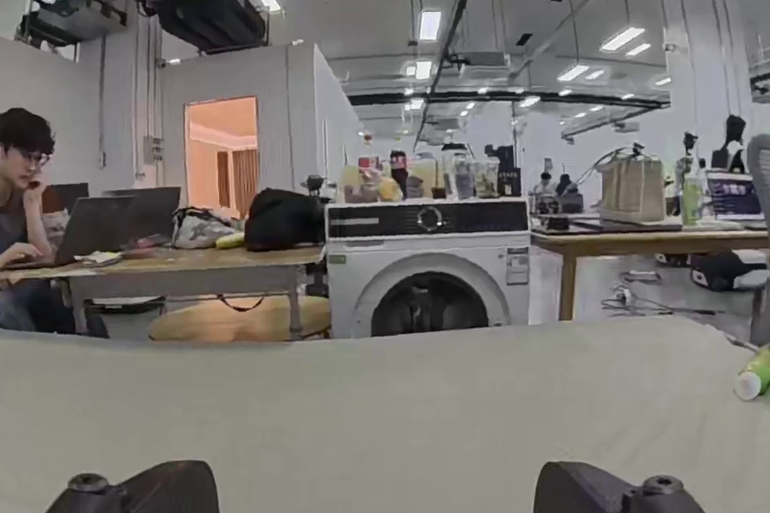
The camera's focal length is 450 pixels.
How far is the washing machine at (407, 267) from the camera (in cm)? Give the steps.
Real span ≈ 58.1 cm
Edge pixels: (328, 271), (529, 261)
Apparent span = √((529 − 328)² + (271 − 261)²) = 201 px
Distance = focal length × real span ÷ apparent span = 450 × 58.1 ÷ 201 = 130.1 cm
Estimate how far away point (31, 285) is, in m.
1.17
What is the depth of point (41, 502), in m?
0.38
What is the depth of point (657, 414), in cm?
51.1
